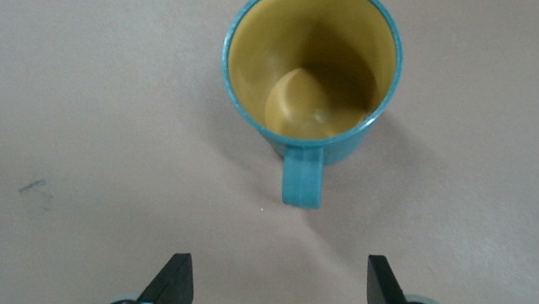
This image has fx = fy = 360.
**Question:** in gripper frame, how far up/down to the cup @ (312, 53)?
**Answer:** up 11.6 cm

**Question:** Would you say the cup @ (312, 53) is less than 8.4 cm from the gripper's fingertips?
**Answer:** no

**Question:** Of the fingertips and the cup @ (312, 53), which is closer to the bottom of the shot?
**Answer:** the fingertips

